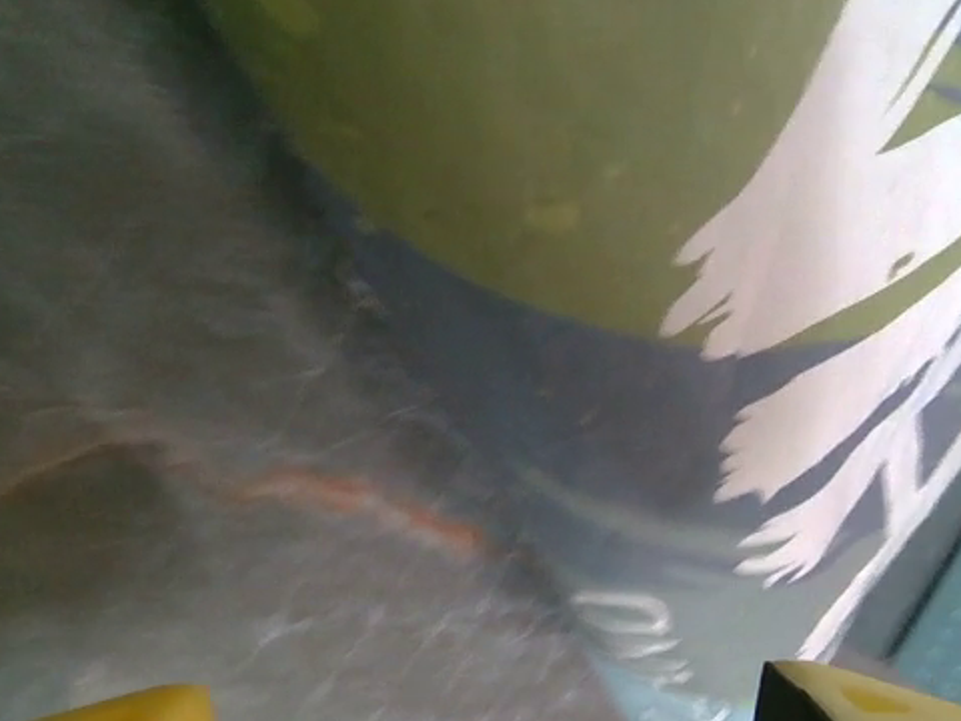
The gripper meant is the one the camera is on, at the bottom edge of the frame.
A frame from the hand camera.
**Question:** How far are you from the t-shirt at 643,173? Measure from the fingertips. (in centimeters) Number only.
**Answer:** 6.2

